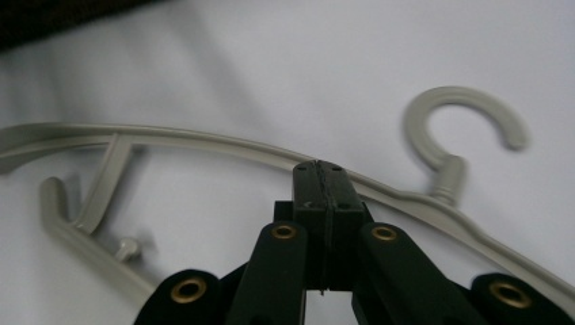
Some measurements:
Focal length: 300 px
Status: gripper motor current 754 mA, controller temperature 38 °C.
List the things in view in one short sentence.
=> A grey plastic clothes hanger and the black gripper with brass-coloured rings are in view.
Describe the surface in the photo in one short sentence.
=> It is a plain, smooth, whitish surface.
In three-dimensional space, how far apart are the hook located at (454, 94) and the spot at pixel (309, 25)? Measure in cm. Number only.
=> 11.2
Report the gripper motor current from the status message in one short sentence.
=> The gripper motor current is 754 mA.
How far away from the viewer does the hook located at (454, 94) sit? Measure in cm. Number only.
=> 18.5
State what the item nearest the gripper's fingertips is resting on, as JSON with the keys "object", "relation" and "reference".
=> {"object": "clothes hanger", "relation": "on", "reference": "white surface"}
